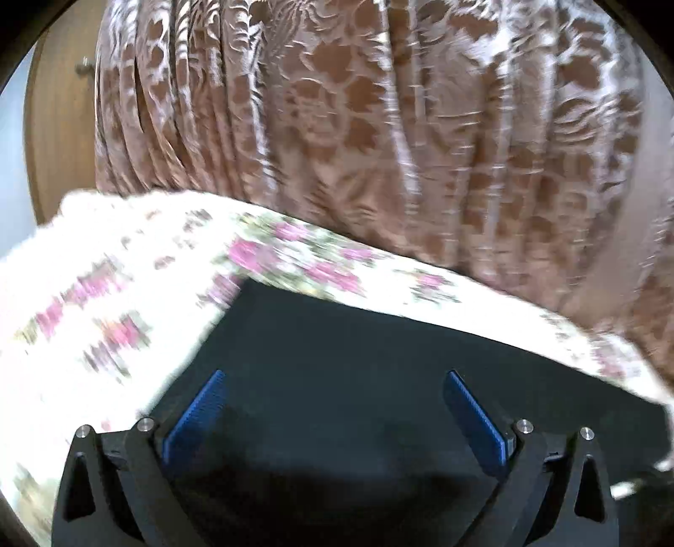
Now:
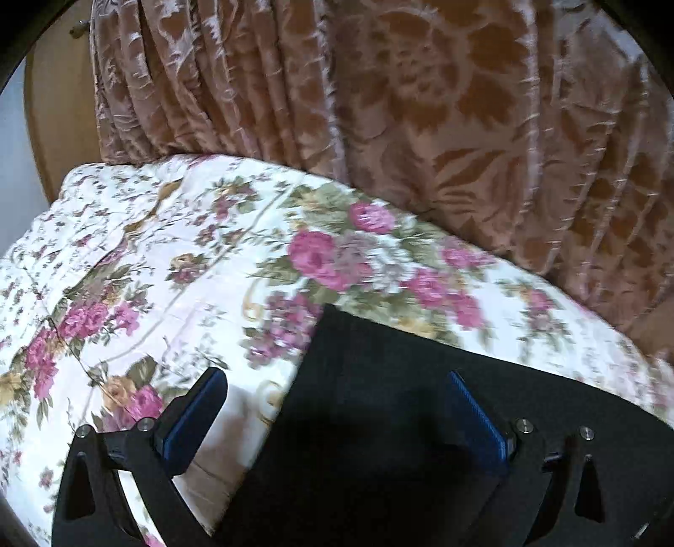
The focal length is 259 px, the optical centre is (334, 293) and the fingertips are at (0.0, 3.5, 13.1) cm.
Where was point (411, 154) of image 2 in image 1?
[319, 183]
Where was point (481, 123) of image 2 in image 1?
[359, 152]
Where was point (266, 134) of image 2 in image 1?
[220, 175]
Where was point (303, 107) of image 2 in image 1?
[244, 156]
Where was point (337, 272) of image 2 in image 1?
[259, 263]
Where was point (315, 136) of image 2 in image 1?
[254, 176]
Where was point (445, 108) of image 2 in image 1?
[335, 146]
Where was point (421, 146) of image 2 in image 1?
[325, 175]
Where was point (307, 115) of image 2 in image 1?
[247, 161]
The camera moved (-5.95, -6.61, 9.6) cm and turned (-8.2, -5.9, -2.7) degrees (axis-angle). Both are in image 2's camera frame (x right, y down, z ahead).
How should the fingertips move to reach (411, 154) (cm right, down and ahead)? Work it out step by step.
Match in image 1: (319, 183)
Lens distortion: too large to triangulate
Depth by eye ≈ 23.8 cm
Right of the camera ≈ 8.1 cm
Down from the camera ≈ -14.7 cm
From the fingertips = (right, down, depth) - fingertips = (8.1, -14.7, 23.8) - (0.0, 3.5, 13.1) = (8.1, -18.2, 10.7) cm
Between the fingers? no
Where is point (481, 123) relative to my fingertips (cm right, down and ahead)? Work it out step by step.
Match in image 1: (359, 152)
Lens distortion: too large to triangulate
Depth by eye ≈ 16.7 cm
Right of the camera ≈ 13.2 cm
Down from the camera ≈ -15.2 cm
From the fingertips = (right, down, depth) - fingertips = (13.2, -15.2, 16.7) - (0.0, 3.5, 13.1) = (13.2, -18.7, 3.6) cm
Between the fingers? no
